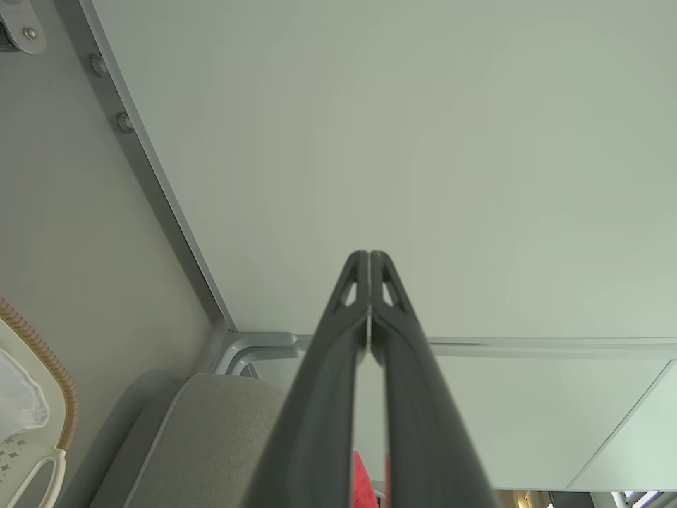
Compare pixel (484, 339) with pixel (539, 221): which one is closer to the camera? -> Pixel (539, 221)
Is pixel (668, 199) in front of pixel (562, 54), as seen from the camera? (yes/no) -> No
Could you estimate how far pixel (510, 291) is from the camera? -> 71.3 centimeters
Say which is nearer to the lens: pixel (70, 302) or pixel (503, 89). -> Pixel (503, 89)
How much is the distance from pixel (503, 89) to pixel (510, 291)? -> 42.0 centimeters
Tell me how far it is between pixel (562, 54) and pixel (484, 339). -> 61.8 centimeters
